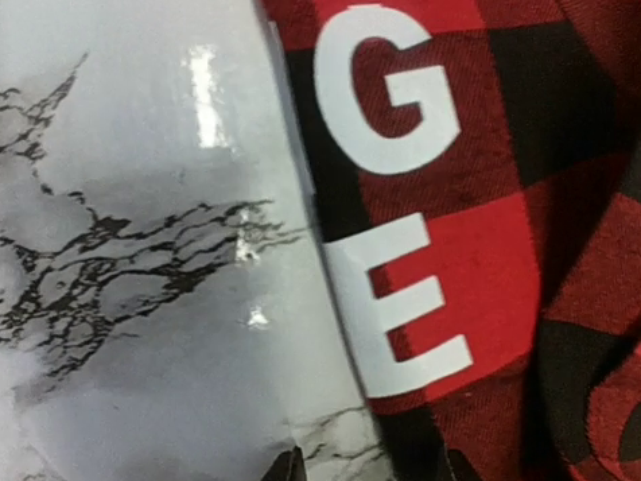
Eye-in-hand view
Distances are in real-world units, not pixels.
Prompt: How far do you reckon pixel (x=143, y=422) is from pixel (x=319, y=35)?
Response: about 8.7cm

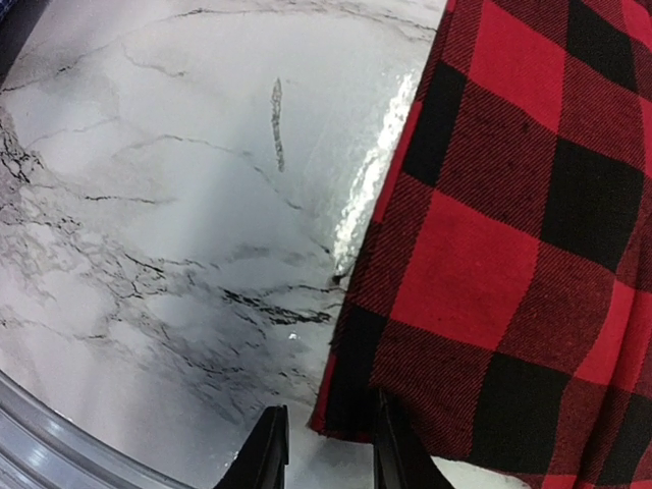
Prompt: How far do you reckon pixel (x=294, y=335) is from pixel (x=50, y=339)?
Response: about 8.6cm

